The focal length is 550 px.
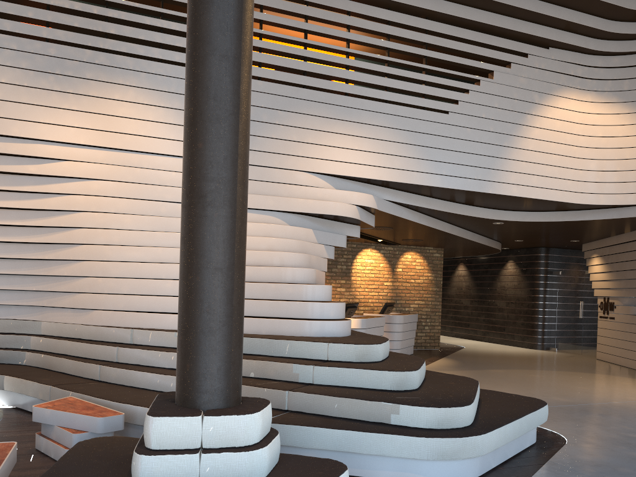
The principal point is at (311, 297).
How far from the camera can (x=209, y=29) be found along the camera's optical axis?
2.96 m

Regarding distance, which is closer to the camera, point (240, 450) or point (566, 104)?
point (240, 450)

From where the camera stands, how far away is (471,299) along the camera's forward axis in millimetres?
16892

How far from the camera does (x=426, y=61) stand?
7627 millimetres

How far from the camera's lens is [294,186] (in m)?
6.91

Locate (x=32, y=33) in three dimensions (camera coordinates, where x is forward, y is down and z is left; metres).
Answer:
(5.78, -2.79, 2.94)

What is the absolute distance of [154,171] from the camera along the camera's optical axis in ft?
20.6

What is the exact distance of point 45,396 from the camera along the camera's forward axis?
5.35 metres

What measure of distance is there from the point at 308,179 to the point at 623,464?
4613mm

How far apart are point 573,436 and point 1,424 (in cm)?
557

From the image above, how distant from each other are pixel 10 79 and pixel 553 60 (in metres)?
7.49

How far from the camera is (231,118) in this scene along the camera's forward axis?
2995 mm

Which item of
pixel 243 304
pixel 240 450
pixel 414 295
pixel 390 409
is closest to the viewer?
pixel 240 450

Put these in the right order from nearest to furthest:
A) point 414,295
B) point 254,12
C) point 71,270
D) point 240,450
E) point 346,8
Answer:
1. point 240,450
2. point 71,270
3. point 254,12
4. point 346,8
5. point 414,295

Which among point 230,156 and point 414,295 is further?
point 414,295

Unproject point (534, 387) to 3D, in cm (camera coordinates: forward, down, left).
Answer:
(839, 137, -341)

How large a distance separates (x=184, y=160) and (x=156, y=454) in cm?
158

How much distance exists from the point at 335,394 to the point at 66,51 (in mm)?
4701

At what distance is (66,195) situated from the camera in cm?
602

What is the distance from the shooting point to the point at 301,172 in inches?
273

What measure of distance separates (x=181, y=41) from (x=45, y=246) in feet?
9.24

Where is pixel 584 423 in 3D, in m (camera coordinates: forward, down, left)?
(6.04, 1.39, -3.01)

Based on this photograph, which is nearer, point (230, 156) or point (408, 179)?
point (230, 156)
